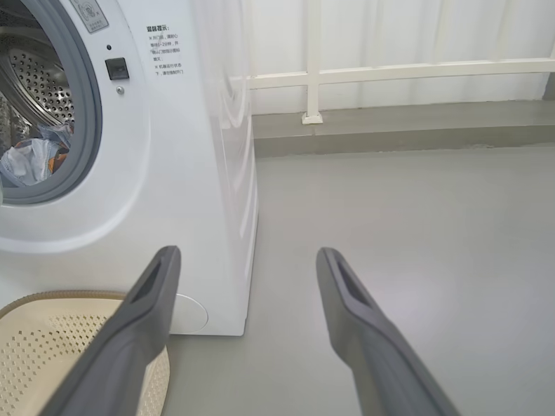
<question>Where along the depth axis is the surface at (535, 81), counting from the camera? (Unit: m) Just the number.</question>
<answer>1.366</answer>
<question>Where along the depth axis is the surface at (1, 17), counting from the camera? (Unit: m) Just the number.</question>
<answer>0.652</answer>
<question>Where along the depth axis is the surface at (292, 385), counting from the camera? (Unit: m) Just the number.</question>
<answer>0.541</answer>
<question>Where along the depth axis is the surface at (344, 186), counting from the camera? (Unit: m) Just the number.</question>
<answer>1.053</answer>
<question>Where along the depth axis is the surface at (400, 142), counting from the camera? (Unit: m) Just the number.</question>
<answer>1.236</answer>
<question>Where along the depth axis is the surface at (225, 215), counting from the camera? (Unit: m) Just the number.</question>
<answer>0.455</answer>
